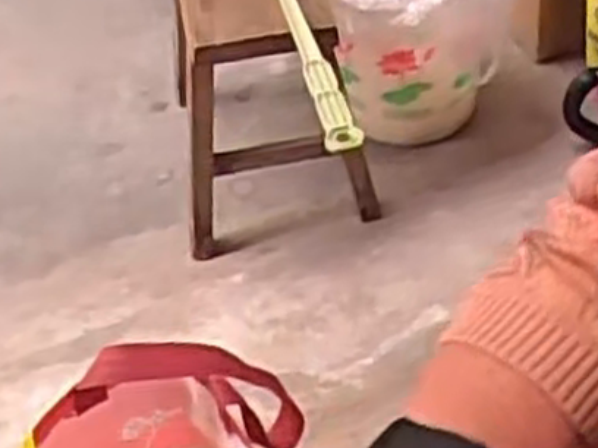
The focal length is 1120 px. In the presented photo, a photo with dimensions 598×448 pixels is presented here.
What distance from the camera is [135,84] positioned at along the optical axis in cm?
139.7

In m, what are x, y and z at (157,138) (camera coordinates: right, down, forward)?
(-0.169, -0.104, 1.364)

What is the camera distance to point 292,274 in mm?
1188

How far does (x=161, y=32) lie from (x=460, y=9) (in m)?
0.481

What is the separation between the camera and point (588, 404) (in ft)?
1.141

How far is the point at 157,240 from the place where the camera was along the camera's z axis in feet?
4.160

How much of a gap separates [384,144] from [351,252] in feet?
0.542

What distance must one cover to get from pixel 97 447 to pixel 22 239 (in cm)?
50.3

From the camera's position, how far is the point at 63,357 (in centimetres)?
116.1

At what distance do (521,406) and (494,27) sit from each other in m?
0.879

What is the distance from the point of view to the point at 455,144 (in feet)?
4.227

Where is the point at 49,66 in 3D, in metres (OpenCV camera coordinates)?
(-0.342, -0.218, 1.565)

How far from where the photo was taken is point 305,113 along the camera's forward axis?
4.613 ft

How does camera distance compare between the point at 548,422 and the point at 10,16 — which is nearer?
the point at 548,422

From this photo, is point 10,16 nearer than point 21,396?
No

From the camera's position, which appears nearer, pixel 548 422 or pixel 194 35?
pixel 548 422

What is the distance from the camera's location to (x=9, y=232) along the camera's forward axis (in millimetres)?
1277

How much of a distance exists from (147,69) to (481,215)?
47.2 centimetres

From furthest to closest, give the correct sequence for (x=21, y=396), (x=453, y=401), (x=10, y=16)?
1. (x=10, y=16)
2. (x=21, y=396)
3. (x=453, y=401)

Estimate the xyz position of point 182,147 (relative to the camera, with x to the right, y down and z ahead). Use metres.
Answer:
(-0.138, -0.092, 1.347)

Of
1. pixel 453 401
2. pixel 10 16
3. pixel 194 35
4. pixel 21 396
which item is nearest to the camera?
pixel 453 401

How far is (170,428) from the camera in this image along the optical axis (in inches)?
32.01

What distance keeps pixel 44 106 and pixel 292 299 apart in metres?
0.463
